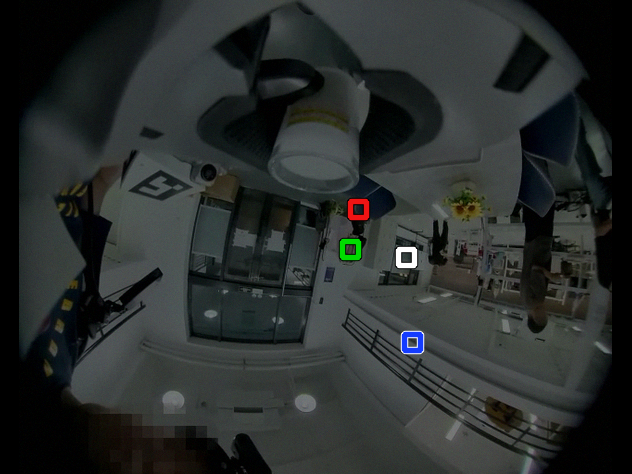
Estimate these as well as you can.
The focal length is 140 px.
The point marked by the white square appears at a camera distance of 5.72 metres.
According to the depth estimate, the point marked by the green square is 3.67 metres from the camera.
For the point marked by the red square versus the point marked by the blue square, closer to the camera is the point marked by the red square.
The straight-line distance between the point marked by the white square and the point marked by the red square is 6.09 metres.
